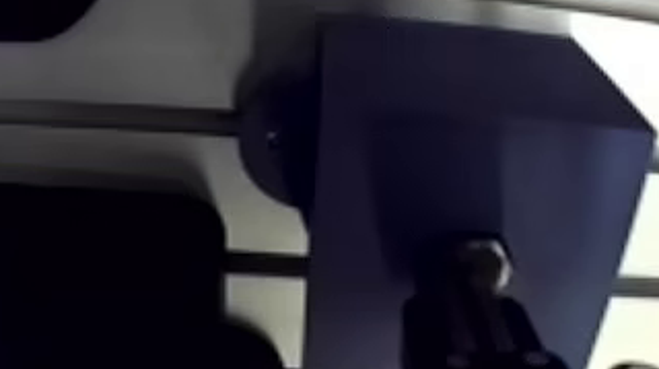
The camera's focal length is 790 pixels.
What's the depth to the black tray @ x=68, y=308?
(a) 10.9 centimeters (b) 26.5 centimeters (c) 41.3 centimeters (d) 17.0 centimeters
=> b
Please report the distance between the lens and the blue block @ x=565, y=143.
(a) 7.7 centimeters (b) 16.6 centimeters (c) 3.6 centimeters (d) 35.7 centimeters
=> b
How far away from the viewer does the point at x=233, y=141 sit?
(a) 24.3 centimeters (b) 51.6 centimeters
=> a
